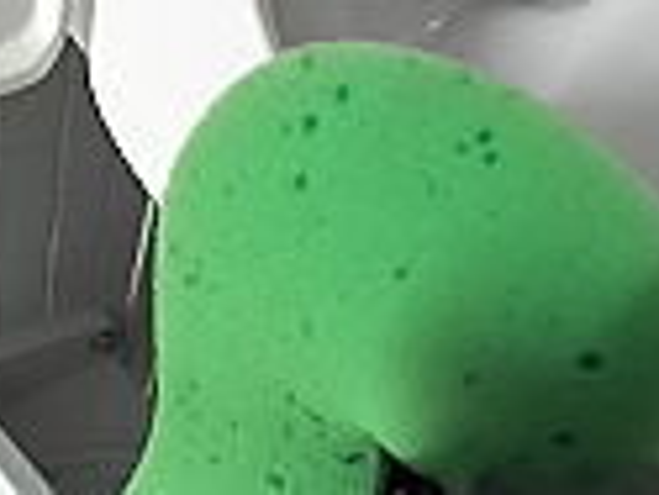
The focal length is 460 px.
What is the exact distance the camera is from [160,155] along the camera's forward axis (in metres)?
0.19

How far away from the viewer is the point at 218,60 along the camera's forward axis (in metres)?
0.17

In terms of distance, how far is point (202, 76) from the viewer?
0.18m

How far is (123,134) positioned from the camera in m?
0.20

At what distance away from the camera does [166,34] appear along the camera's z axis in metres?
0.18

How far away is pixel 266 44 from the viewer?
0.16 metres

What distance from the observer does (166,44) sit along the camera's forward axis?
0.18 m
